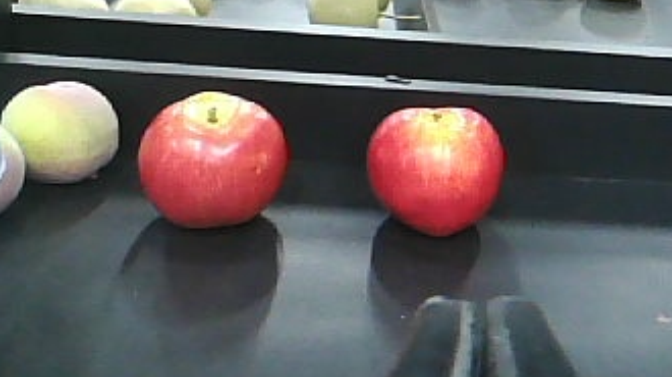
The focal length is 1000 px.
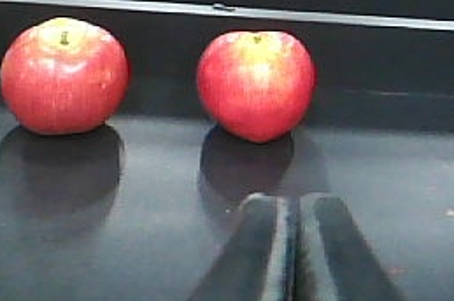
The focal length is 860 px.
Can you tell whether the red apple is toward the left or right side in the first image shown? left
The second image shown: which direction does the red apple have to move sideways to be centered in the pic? right
